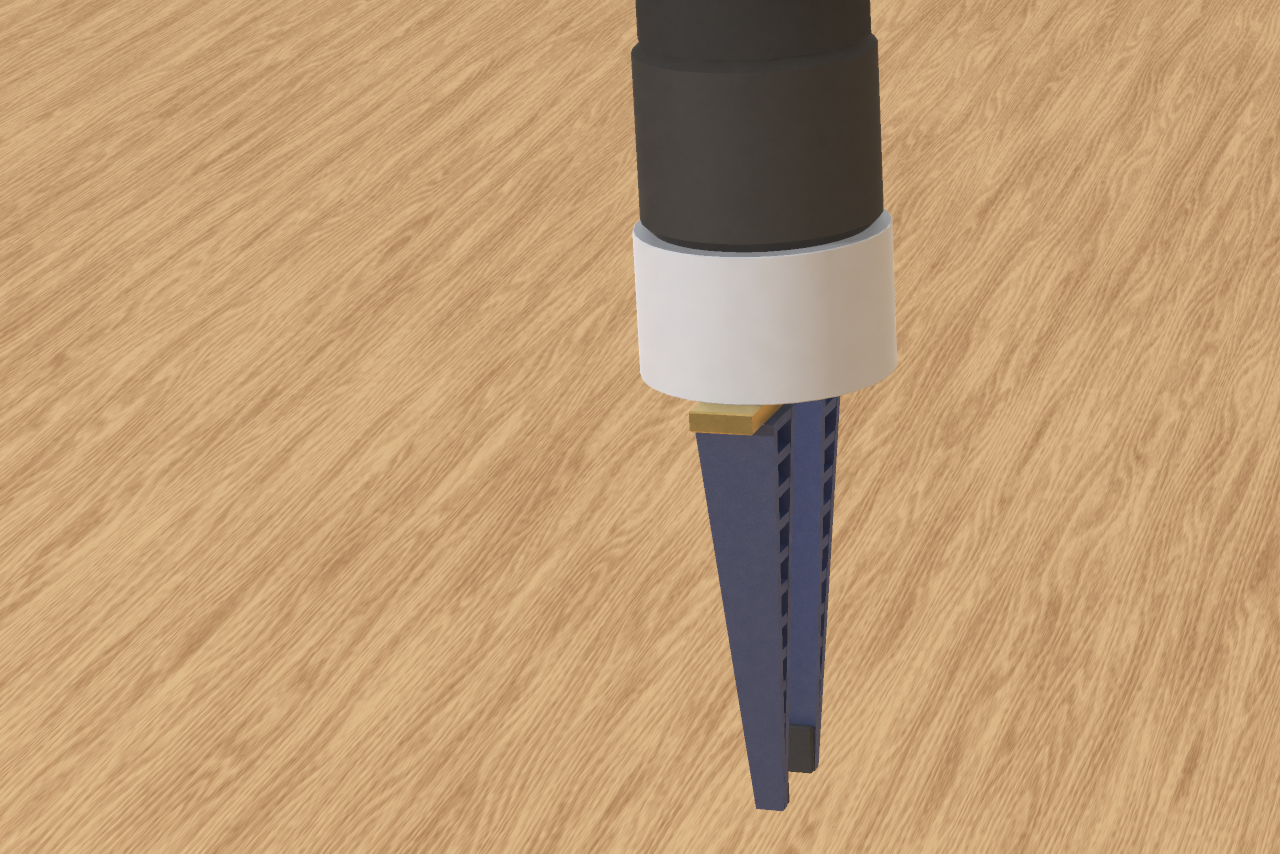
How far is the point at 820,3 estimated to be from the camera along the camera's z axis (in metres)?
1.044

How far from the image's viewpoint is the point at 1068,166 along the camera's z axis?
2.761m

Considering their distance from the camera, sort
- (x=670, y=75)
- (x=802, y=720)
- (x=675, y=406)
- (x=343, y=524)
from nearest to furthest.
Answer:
(x=670, y=75)
(x=802, y=720)
(x=343, y=524)
(x=675, y=406)

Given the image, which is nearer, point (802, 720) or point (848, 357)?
point (848, 357)

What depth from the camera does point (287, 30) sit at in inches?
123.00

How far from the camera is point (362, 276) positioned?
2506 millimetres

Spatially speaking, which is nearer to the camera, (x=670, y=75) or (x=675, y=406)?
(x=670, y=75)

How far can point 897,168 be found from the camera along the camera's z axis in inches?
108.41

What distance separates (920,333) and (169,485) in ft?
1.657

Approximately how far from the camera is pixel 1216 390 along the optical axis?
2.305 meters

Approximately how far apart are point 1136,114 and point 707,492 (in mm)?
1859

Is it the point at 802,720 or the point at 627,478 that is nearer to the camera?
the point at 802,720

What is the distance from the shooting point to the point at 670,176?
41.81 inches

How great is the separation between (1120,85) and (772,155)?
1963 millimetres

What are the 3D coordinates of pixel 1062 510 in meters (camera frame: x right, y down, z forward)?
(0.225, 0.045, 2.115)

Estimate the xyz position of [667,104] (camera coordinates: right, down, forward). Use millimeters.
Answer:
(7, -86, 1056)

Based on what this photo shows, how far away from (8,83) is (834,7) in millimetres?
1988

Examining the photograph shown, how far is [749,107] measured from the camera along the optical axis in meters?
1.046

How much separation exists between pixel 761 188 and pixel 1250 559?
1.044m

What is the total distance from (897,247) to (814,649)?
57.15 inches

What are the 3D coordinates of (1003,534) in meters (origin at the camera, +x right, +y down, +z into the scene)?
(0.191, 0.056, 2.081)

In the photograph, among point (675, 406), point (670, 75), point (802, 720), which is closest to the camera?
point (670, 75)

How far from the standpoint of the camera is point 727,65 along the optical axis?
1.045 meters
